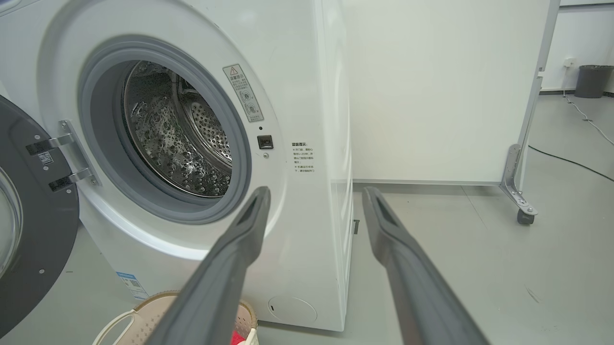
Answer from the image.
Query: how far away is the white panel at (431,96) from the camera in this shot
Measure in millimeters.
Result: 706mm.
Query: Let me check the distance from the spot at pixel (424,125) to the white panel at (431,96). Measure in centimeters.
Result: 9.5cm.
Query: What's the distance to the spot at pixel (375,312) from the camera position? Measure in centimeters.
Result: 51.1cm.
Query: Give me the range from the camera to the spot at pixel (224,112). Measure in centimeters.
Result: 30.2cm.
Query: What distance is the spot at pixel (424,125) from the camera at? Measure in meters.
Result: 0.757m.
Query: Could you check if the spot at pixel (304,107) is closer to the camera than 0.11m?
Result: No.
